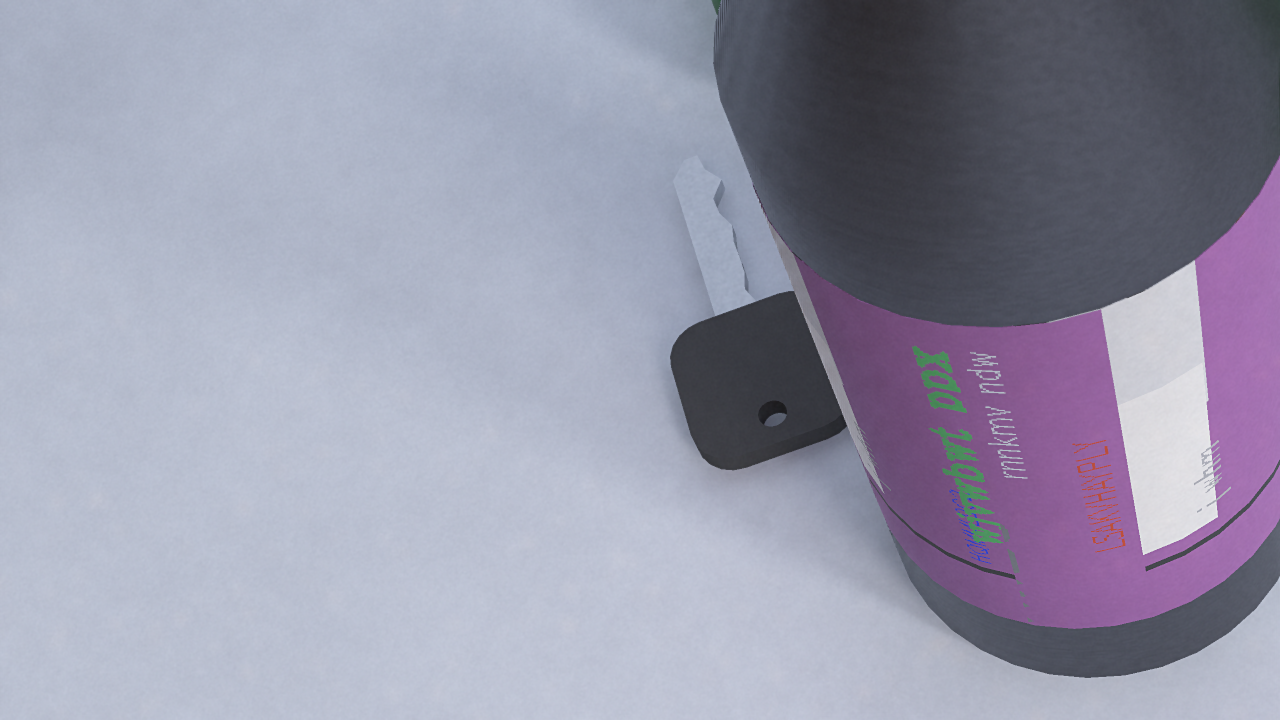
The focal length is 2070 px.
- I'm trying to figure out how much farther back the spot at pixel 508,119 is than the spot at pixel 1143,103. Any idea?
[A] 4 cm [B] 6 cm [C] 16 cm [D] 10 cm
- [C] 16 cm
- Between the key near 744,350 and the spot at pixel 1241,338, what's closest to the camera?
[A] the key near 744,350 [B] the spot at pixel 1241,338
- [B] the spot at pixel 1241,338
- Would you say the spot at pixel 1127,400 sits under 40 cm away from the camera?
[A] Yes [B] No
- [A] Yes
